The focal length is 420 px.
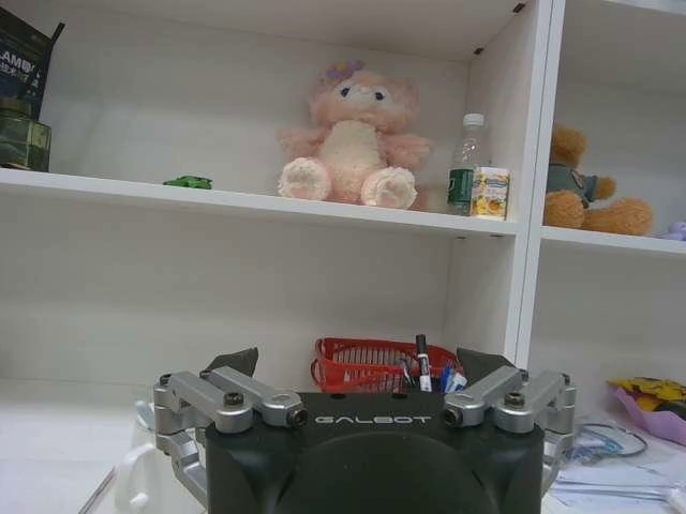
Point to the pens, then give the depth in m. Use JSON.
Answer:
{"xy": [422, 363], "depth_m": 0.613}

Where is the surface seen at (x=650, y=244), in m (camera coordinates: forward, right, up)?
(0.610, 0.457, 0.023)

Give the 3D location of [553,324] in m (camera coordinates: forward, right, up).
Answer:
(0.858, 0.442, -0.133)

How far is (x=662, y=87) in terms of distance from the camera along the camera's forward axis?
827 millimetres

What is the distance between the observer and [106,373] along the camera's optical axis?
0.759 meters

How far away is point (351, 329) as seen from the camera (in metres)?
0.805

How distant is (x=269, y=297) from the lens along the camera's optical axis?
786mm

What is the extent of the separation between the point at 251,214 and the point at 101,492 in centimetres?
39.9

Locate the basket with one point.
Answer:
(364, 363)

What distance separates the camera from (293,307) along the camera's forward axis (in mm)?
792

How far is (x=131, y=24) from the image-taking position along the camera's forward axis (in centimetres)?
74.1

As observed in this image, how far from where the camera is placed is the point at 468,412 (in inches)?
4.91

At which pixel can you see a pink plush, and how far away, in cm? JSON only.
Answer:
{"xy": [348, 134], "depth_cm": 67.2}

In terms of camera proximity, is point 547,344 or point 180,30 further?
point 547,344

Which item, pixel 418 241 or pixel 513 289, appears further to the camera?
pixel 418 241

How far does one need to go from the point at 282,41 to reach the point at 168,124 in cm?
25.8

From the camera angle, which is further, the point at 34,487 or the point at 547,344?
the point at 547,344

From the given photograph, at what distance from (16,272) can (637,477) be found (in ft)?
3.379

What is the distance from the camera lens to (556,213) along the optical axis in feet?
1.992

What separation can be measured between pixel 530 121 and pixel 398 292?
376 mm
